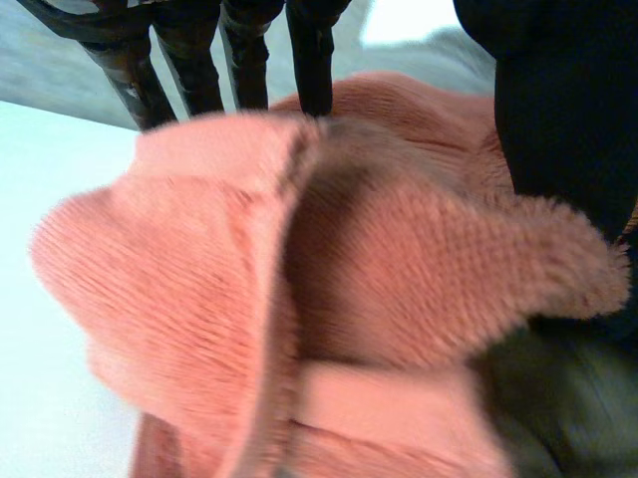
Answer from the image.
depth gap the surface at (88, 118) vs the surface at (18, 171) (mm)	75
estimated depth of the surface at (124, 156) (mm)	505
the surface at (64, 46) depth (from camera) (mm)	479
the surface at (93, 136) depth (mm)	507
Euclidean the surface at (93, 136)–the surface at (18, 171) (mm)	97
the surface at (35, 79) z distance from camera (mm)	488
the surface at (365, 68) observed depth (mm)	528
